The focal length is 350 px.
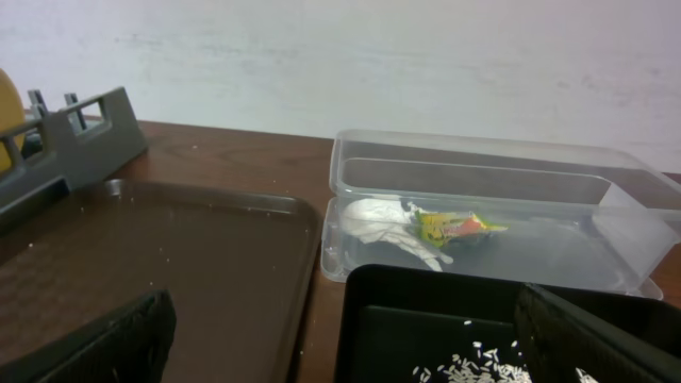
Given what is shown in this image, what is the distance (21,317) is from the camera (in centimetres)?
27.2

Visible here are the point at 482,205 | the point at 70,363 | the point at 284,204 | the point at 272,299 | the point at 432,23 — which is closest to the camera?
the point at 70,363

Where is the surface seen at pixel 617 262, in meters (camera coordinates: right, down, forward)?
(0.274, 0.071, 0.334)

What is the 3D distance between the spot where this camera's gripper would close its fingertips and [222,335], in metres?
0.213

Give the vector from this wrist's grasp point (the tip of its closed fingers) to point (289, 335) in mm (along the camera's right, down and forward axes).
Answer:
(-37, 80, 178)

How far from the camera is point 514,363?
10.37 inches

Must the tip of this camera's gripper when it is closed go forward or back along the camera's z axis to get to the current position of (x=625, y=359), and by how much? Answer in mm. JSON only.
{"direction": "back", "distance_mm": 35}

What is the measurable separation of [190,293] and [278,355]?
102mm

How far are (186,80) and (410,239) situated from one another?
48.7 centimetres

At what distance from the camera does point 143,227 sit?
0.375 meters

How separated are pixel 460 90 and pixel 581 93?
0.612 feet

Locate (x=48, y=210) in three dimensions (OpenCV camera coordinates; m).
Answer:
(-0.321, 0.022, 0.380)

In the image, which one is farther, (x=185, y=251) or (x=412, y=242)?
(x=185, y=251)

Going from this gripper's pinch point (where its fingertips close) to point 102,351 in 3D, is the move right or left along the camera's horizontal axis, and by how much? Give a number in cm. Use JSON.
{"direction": "left", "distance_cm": 4.7}

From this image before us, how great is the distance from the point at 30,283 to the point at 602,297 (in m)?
0.483

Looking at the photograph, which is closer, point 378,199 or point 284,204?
point 378,199

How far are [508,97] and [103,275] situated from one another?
590 mm

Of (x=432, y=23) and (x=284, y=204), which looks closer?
(x=284, y=204)

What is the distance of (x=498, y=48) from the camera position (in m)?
0.518

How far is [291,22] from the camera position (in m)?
0.530

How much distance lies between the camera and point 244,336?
0.271m

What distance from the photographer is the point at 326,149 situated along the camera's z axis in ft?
1.892

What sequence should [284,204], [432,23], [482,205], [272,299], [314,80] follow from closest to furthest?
1. [482,205]
2. [272,299]
3. [284,204]
4. [432,23]
5. [314,80]

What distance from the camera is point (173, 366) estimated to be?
0.809 ft

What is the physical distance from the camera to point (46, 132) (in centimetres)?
37.2

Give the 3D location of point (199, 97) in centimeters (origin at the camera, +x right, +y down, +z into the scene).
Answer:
(-24.3, -16.3, 60.6)

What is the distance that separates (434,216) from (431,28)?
0.352 m
